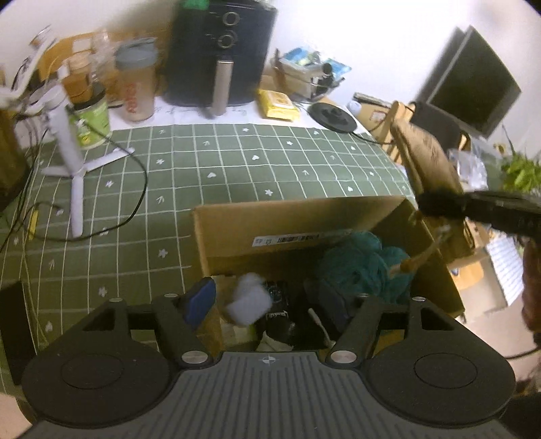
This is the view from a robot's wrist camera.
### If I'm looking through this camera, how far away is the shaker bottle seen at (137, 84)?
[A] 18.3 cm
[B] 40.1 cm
[B]

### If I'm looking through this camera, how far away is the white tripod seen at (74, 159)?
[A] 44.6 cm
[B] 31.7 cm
[B]

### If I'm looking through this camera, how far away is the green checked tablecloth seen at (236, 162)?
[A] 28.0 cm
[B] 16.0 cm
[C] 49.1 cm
[C]

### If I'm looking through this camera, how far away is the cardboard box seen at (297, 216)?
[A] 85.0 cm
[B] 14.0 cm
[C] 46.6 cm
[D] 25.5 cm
[D]

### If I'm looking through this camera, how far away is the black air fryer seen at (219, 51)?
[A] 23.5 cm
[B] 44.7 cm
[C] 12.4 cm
[B]

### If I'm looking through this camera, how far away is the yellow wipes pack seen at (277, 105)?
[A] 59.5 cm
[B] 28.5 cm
[A]

